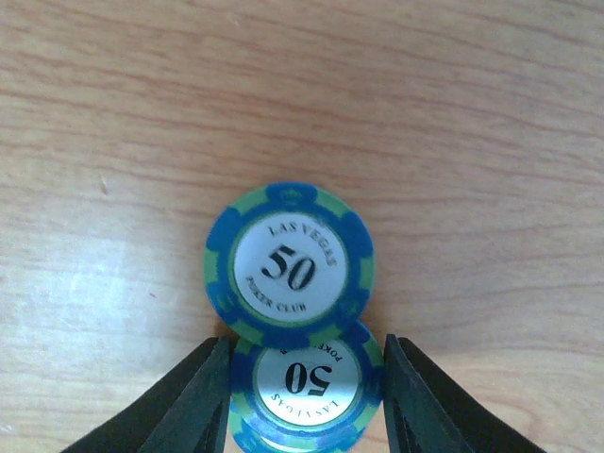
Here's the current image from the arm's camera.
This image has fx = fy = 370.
How wide is the blue disc at x=290, y=264 where the fingers would close on it? 0.04 metres
distance camera the blue disc at x=290, y=264 0.08 metres
